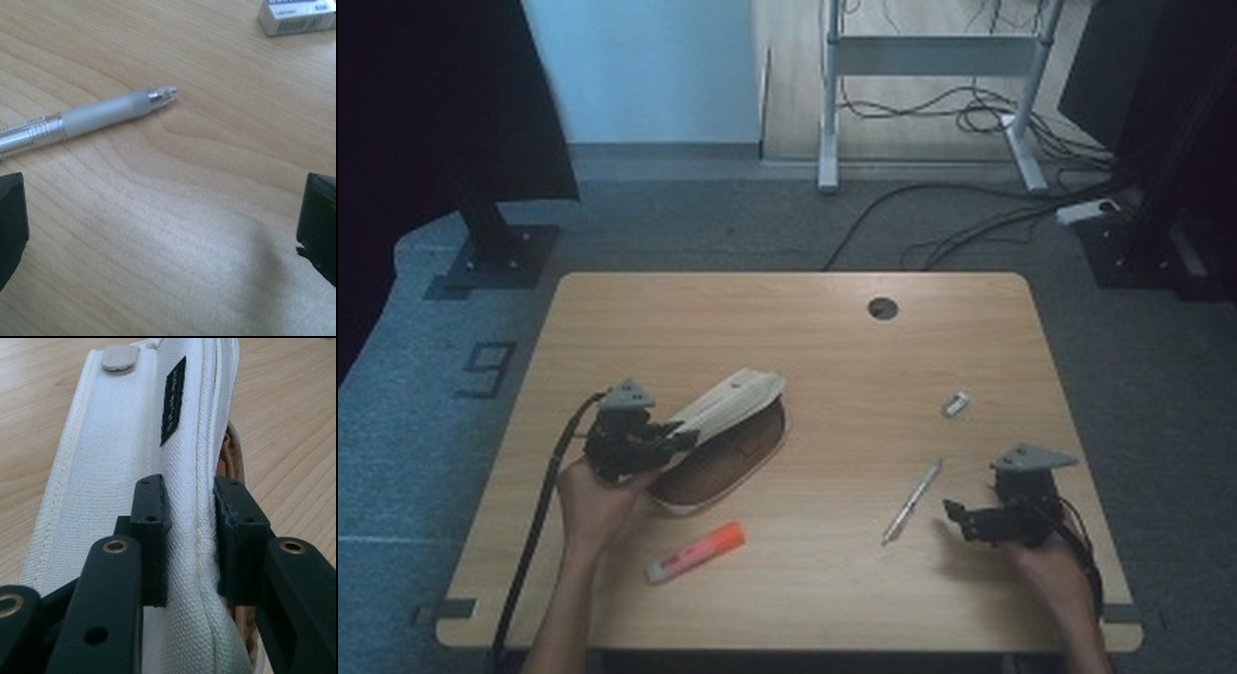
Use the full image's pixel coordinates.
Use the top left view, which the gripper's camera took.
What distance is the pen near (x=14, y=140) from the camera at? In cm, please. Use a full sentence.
The pen near (x=14, y=140) has a depth from the camera of 12.0 cm.

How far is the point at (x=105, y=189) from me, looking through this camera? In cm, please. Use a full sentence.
From where the picture was taken, the point at (x=105, y=189) is about 12.3 cm away.

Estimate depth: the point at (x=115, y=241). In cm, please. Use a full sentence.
From the lens, the point at (x=115, y=241) is about 11.4 cm away.

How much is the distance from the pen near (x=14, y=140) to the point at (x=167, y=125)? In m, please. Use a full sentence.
Between the pen near (x=14, y=140) and the point at (x=167, y=125), the distance is 0.066 m.

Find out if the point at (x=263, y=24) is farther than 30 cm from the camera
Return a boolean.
False

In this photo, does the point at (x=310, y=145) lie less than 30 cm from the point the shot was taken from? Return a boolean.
True

